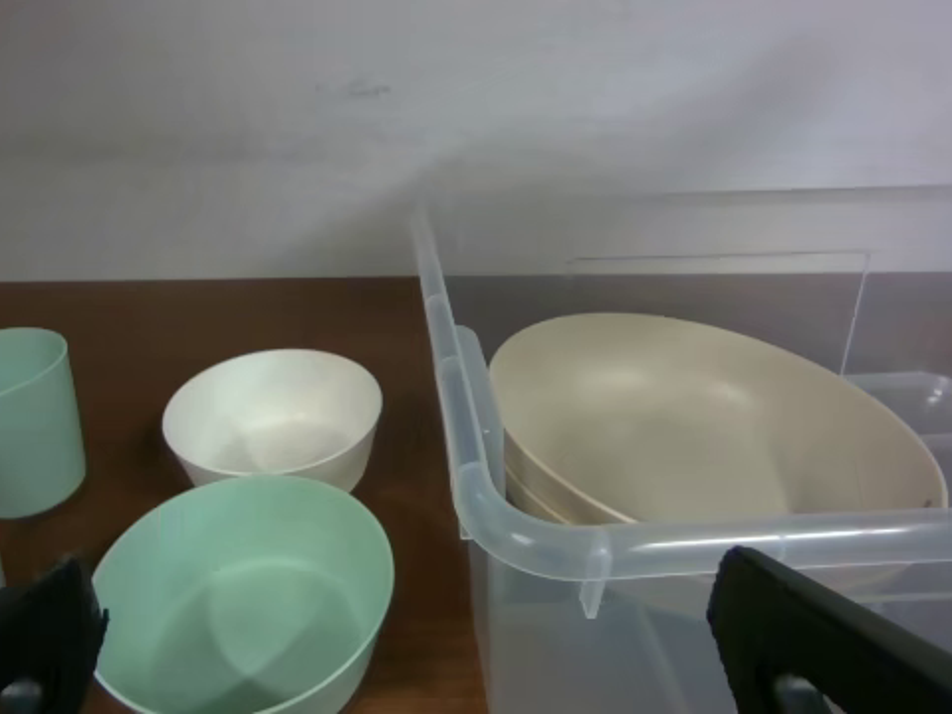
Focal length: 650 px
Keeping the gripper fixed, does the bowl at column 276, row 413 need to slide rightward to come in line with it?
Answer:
Yes
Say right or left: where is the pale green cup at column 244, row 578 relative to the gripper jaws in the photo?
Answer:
left
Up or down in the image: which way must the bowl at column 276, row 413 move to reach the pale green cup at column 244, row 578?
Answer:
down
